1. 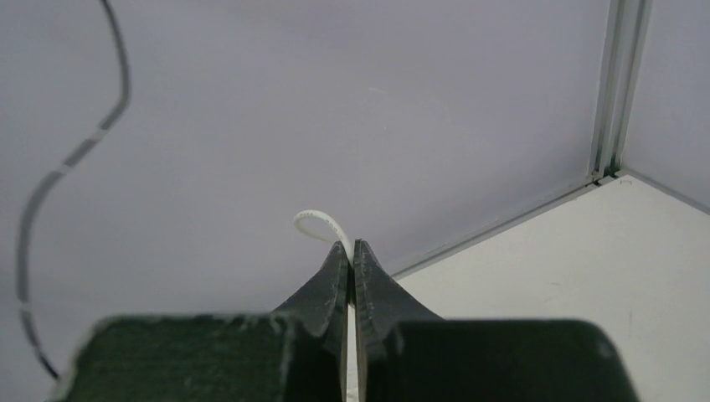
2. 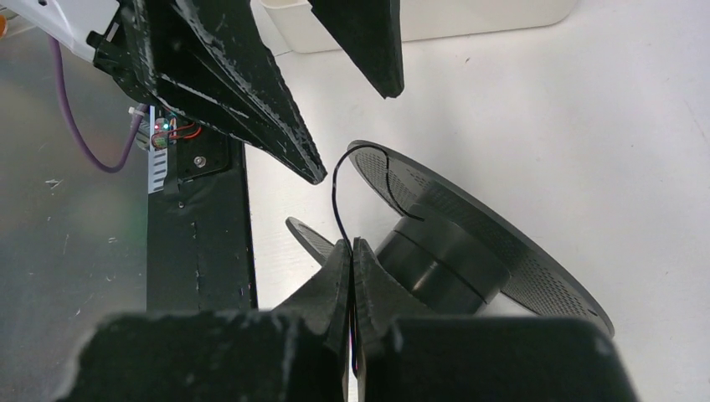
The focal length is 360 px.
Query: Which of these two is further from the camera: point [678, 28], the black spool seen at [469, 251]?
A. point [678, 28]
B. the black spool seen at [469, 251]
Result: A.
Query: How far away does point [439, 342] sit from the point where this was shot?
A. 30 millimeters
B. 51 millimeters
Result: A.
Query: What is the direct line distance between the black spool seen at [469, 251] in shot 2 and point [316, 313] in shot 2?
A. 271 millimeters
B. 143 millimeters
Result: B.
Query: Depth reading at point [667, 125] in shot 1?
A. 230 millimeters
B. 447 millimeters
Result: B.
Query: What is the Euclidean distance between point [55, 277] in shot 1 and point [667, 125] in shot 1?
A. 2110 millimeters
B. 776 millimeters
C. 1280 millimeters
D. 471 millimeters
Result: B.
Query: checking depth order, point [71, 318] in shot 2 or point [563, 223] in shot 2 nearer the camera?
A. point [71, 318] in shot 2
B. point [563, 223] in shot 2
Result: B.
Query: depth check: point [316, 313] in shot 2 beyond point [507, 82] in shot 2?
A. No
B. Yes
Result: A.
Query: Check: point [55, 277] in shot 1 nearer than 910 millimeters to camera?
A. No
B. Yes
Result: B.
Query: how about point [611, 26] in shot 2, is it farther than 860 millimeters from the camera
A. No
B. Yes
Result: A.
